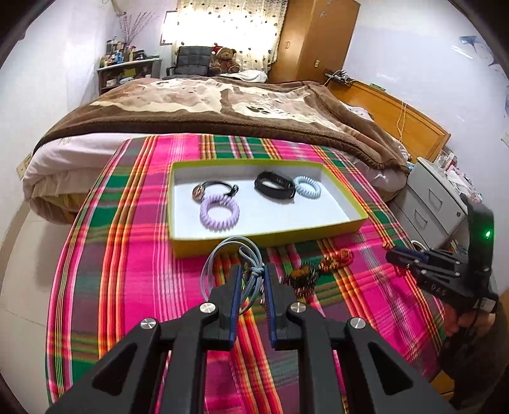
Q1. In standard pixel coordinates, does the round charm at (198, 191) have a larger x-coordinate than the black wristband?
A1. No

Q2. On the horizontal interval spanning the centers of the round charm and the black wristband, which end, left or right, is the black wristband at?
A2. Right

